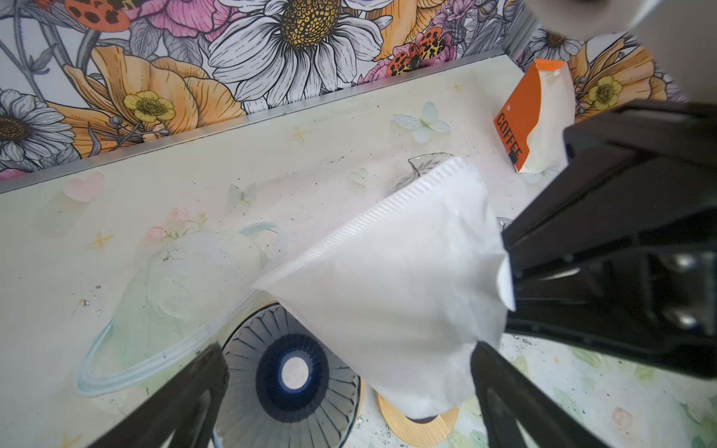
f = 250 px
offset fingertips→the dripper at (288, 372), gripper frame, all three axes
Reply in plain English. Relative to the gripper's fingertips, the dripper at (288, 372) is positioned 0.053 meters left, 0.131 meters down and 0.082 meters forward.
